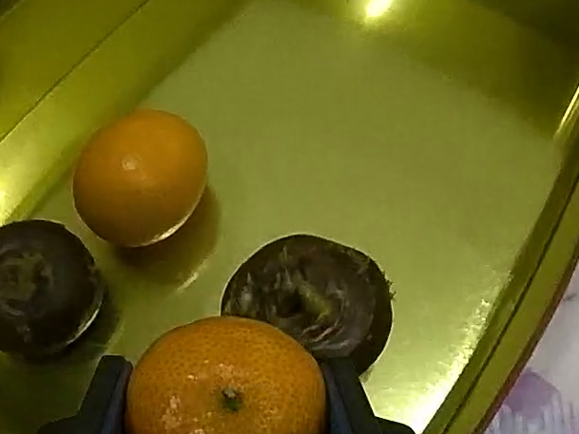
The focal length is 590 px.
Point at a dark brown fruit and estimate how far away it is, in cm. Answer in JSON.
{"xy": [314, 289], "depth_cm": 13.5}
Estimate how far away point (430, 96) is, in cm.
18.7
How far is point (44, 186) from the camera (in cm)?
18.8
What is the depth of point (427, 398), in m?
0.145
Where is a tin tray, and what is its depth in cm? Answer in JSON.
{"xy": [404, 69], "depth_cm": 19.3}
